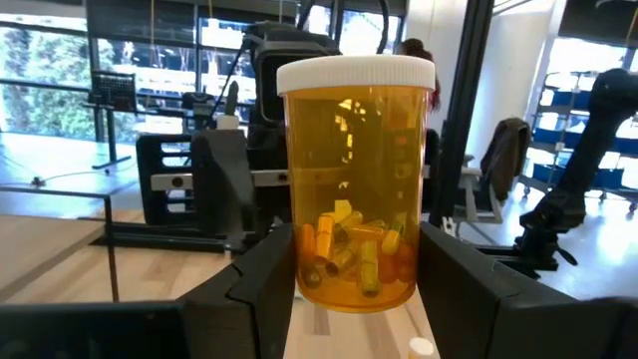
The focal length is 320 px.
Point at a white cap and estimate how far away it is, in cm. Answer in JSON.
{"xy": [375, 70], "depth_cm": 8.0}
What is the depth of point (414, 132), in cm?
8.8
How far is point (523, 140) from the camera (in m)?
2.183
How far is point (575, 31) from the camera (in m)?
4.107
